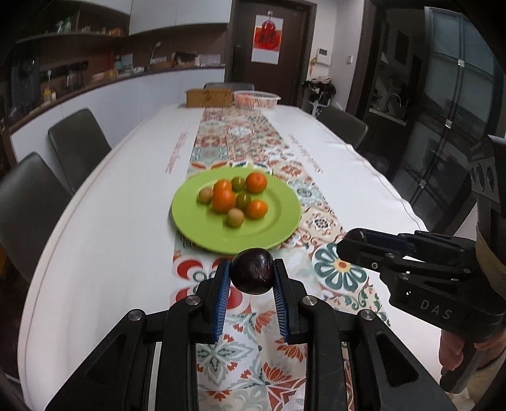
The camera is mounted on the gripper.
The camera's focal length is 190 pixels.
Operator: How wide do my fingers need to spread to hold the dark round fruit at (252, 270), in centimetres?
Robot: About 2.6 centimetres across.
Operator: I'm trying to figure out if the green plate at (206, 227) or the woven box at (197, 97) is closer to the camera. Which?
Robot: the green plate
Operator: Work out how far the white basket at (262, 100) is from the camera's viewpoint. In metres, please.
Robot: 0.924 metres, roughly.
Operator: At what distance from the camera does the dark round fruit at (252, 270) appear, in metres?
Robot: About 0.106 metres.
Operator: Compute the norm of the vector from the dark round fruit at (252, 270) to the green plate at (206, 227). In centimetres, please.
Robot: They're about 20.1 centimetres apart.
